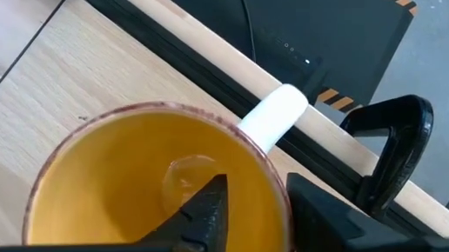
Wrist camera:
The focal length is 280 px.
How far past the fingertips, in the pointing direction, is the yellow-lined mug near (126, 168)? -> Around 0.8 centimeters forward.
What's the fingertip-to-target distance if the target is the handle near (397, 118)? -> About 15.5 centimeters straight-line.
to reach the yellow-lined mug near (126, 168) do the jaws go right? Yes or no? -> No.
